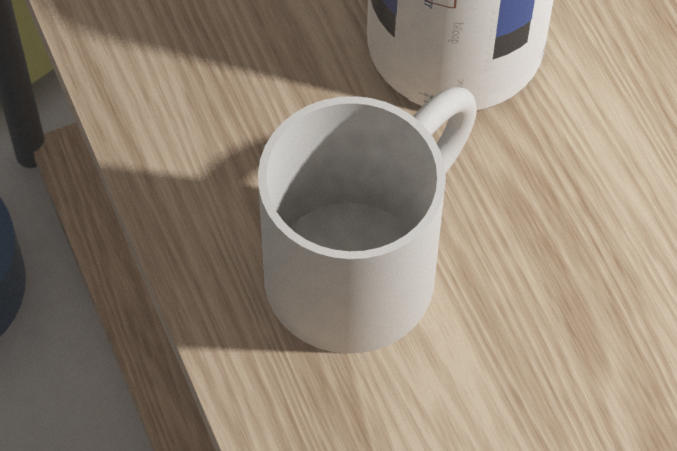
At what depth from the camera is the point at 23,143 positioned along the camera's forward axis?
3.777 feet

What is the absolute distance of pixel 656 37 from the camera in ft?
2.713

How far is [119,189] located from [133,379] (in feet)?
1.046

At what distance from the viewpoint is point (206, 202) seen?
2.585 ft

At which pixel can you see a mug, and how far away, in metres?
(357, 204), 0.783 metres

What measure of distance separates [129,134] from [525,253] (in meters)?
0.167

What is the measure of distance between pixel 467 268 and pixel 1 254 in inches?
15.70

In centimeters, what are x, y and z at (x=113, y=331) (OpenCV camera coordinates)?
(-12.6, 5.9, 110.6)

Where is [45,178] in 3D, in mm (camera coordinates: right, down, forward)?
(-171, -27, 1153)

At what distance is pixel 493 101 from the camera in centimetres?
80.2

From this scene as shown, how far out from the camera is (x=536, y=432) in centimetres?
74.2

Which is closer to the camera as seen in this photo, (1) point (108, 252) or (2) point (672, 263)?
(2) point (672, 263)

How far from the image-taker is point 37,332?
3.691 feet

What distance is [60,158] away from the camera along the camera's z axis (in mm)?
1159

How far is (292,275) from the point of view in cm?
71.6

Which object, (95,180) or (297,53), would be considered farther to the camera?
(95,180)

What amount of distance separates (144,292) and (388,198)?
0.373 metres
